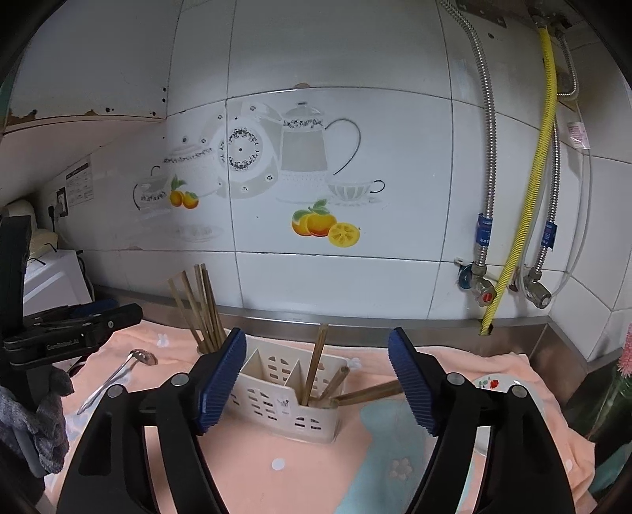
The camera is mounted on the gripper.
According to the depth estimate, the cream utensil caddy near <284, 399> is 25.3 cm from the camera.
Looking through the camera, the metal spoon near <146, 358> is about 39.9 cm away.
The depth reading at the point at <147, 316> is 46.0 cm.
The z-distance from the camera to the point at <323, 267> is 37.8 cm.
